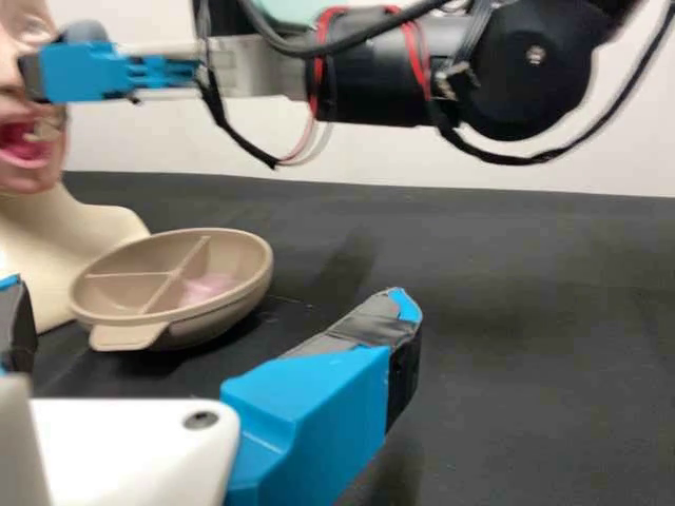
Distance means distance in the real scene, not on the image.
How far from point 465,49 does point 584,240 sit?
355 mm

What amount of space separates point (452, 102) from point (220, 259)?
310 mm

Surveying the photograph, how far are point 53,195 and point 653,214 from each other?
26.82 inches

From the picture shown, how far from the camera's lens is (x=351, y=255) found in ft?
1.736

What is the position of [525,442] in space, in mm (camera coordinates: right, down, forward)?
(121, 122, 300)

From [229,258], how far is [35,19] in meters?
0.256

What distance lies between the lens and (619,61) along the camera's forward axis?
0.574 m

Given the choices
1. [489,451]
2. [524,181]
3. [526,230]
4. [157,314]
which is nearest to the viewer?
[489,451]

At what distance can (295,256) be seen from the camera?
21.16 inches

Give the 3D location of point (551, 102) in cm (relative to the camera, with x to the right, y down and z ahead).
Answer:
(11.0, -7.8, 24.0)

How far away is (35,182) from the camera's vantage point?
1.267ft

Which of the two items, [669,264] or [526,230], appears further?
[526,230]

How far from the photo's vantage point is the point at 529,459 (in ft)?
0.950

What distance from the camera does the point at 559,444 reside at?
0.973 feet

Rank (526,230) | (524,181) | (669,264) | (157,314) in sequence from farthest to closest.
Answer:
(524,181), (526,230), (669,264), (157,314)

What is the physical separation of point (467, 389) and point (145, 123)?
74.2cm

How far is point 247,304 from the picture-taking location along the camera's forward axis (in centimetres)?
38.8

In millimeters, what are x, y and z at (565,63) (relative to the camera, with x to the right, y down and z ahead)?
(112, -93, 228)

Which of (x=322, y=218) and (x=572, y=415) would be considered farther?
(x=322, y=218)

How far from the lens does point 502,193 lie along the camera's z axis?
0.651 meters

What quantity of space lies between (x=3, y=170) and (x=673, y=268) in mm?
607

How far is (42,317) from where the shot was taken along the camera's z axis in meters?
0.437

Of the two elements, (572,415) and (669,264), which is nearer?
(572,415)
